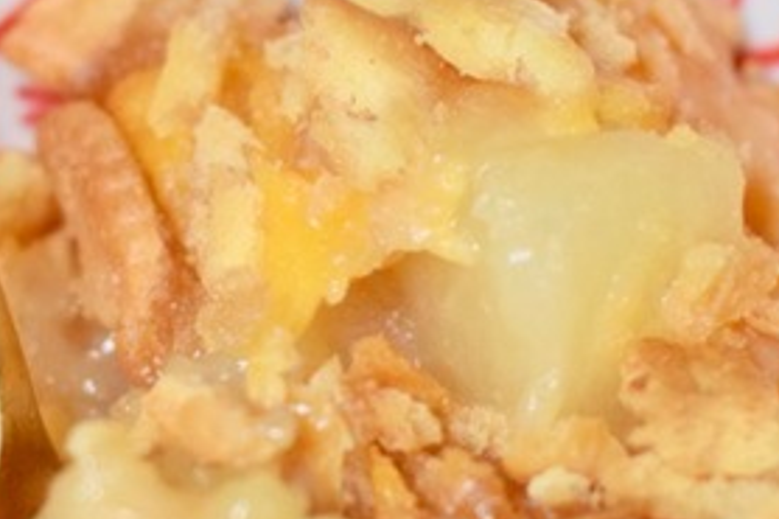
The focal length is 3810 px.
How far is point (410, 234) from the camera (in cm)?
23.5
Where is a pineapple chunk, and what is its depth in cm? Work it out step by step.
Pixel: (567, 265)
Edge pixels: (441, 374), (713, 141)
Span in pixels = sqrt((713 - 441)^2 + (374 - 141)^2) = 358 px
Actual span: about 2.2 cm
Depth = focal length * actual span / span in pixels = 3810 * 2.2 / 358 = 23.4 cm
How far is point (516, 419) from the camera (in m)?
0.235
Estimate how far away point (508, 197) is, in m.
0.234
